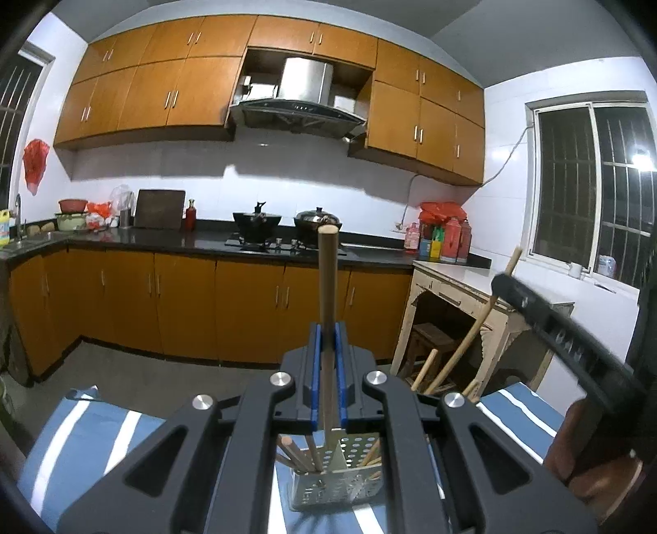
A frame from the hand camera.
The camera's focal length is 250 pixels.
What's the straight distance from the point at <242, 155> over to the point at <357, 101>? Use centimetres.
100.9

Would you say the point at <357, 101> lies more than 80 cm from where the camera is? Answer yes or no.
Yes.

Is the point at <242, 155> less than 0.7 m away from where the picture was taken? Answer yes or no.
No.

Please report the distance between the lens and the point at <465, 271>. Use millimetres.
1376

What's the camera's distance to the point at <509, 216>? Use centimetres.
155.7

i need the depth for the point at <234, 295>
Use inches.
53.1

